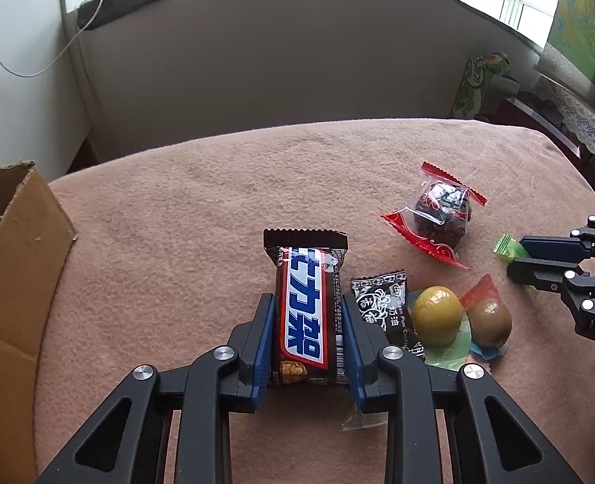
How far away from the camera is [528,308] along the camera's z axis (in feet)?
0.41

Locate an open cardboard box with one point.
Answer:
[9, 257]

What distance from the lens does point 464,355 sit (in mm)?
106

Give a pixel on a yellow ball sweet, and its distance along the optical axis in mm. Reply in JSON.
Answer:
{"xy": [438, 315], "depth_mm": 108}

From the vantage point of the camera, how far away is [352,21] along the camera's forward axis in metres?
0.47

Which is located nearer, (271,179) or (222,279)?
(222,279)

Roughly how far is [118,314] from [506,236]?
0.26 metres

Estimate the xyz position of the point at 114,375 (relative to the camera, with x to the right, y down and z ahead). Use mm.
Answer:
(-90, 66, 99)

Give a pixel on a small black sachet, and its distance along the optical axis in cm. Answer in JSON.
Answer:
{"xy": [386, 308], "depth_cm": 11.4}

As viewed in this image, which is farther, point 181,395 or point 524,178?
point 524,178

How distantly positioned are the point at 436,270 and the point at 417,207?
0.04 metres

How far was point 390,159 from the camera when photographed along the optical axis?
0.20 metres

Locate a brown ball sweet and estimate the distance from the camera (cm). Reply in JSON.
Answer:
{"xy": [490, 322], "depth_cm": 10.6}

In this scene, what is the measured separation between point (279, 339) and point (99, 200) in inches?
6.77

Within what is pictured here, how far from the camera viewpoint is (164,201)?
0.16 meters

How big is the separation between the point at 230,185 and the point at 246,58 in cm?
49.3

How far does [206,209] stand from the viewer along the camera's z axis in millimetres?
162

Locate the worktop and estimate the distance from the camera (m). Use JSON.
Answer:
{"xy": [190, 213], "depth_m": 0.159}

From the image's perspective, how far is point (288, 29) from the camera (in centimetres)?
46.1

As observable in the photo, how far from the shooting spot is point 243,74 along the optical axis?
52.5cm

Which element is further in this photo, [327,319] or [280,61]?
[280,61]

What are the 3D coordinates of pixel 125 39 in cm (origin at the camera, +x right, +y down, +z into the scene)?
(-37.4, -42.0, 36.5)

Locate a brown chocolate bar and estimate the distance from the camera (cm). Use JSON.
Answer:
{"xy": [307, 310], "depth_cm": 10.6}
